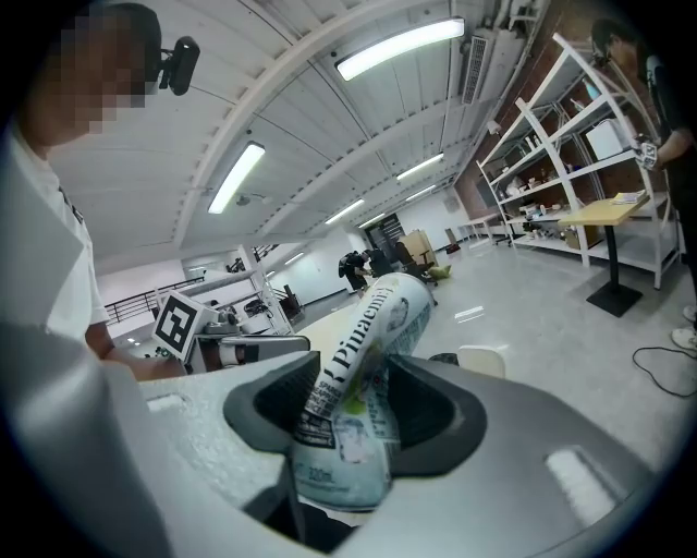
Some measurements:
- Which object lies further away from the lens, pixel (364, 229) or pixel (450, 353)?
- Pixel (364, 229)
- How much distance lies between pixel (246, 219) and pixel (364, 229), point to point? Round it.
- ~3.1 m
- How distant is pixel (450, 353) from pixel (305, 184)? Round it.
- ~3.1 m
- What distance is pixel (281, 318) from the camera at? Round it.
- ~2.9 m
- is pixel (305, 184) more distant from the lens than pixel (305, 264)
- No
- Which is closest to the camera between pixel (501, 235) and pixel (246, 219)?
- Pixel (246, 219)
